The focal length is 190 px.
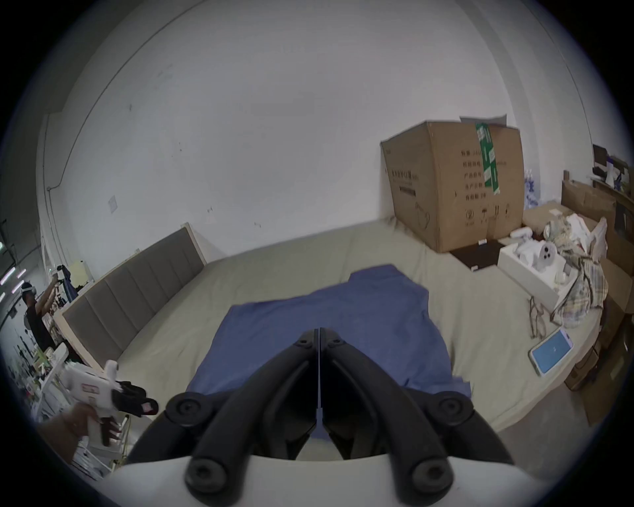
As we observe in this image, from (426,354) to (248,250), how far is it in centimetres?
130.0

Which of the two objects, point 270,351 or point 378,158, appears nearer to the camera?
point 270,351

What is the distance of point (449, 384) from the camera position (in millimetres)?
224

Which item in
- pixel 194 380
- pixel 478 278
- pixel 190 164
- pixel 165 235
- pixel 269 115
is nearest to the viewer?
pixel 194 380

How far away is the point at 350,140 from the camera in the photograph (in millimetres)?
1005

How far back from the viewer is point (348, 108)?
0.91 meters

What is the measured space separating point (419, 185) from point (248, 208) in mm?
1051

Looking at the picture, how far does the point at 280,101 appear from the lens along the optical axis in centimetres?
90.9

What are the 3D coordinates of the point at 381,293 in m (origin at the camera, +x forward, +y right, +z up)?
(0.531, 0.192, -0.119)

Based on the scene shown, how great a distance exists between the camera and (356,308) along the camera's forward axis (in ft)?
1.68

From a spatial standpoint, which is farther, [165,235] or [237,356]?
[165,235]

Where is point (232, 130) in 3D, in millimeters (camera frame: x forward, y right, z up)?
(987, -559, 821)

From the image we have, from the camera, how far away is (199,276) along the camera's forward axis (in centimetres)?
115.1

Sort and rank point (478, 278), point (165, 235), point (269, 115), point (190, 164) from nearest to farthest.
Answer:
point (478, 278), point (269, 115), point (190, 164), point (165, 235)

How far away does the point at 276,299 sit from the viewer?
66.5cm

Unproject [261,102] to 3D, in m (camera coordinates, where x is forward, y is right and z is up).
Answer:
(0.910, -0.355, 0.966)

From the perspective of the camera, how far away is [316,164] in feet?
3.55

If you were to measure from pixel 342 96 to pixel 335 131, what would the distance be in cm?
24.7

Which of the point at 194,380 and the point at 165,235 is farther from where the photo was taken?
the point at 165,235

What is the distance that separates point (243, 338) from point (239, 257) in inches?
32.84

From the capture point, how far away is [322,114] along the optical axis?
942mm

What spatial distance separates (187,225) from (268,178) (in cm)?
78.3

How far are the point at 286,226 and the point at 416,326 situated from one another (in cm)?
105.2
